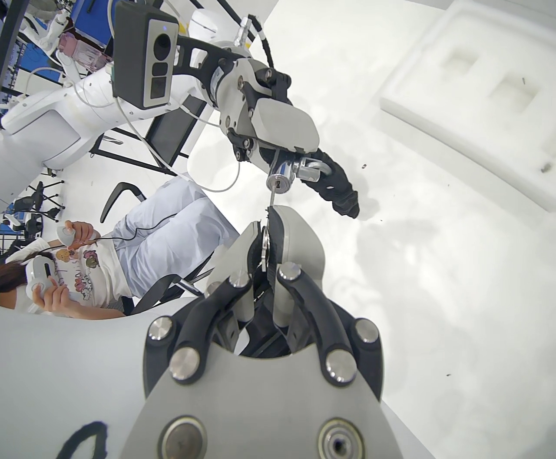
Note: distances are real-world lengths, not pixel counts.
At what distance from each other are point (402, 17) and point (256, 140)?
0.45 metres

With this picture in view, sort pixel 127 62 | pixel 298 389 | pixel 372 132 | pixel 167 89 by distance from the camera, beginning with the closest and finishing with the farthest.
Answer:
pixel 298 389, pixel 127 62, pixel 167 89, pixel 372 132

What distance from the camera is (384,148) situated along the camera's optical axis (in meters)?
0.38

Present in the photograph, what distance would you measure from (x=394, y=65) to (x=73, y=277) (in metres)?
1.10

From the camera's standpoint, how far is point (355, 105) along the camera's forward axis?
40.9cm

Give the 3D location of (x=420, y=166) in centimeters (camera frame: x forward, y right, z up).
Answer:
(34.3, 25.9, 9.2)

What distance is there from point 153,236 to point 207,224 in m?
0.23

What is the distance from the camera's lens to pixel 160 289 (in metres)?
0.69

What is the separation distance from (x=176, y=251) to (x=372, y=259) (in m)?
0.66

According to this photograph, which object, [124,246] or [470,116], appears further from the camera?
[124,246]

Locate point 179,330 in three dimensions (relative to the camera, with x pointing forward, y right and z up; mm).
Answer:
(71, -32, -39)

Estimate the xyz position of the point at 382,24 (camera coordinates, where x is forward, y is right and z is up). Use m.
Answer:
(0.384, 0.229, 0.398)

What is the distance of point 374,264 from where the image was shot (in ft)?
1.21

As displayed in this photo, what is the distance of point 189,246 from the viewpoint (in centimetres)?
75.4

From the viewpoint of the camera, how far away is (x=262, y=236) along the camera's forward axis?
0.12 m

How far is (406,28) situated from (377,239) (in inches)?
16.16

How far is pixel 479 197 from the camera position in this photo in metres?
0.30

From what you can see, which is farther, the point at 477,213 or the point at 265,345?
the point at 265,345

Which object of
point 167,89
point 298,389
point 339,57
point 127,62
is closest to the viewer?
point 298,389

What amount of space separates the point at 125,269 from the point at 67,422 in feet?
2.25

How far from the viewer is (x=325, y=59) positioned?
44.6 centimetres

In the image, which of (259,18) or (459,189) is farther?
(259,18)

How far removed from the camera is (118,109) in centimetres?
29.0
